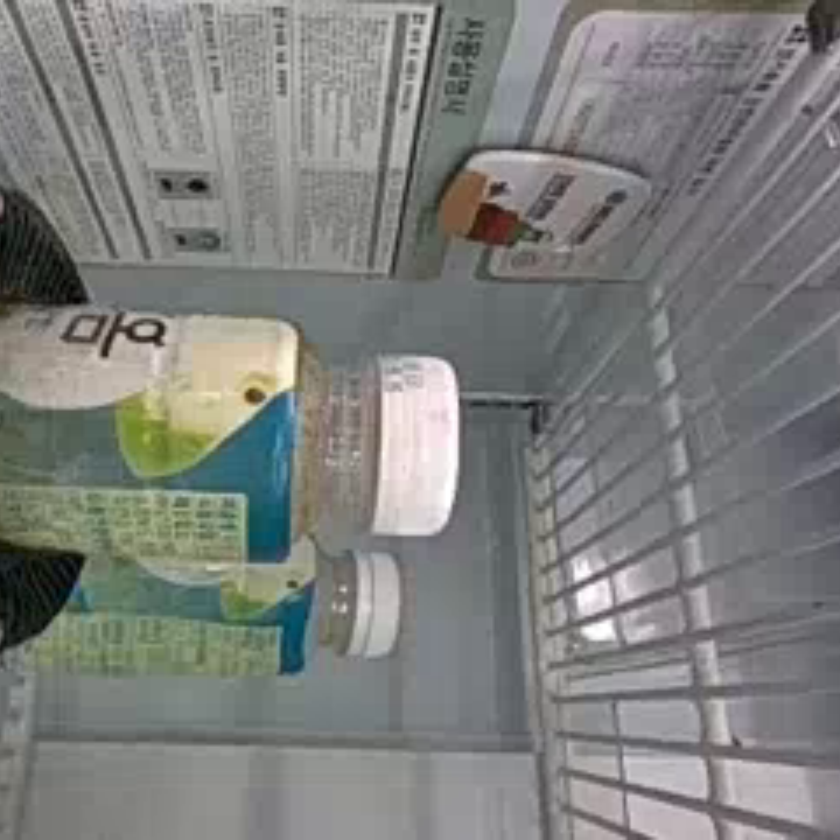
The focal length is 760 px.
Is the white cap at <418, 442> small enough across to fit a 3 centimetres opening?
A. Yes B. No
A
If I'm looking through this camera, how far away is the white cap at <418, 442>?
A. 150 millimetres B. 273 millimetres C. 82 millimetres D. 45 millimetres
A
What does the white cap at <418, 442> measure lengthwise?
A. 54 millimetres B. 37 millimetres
B
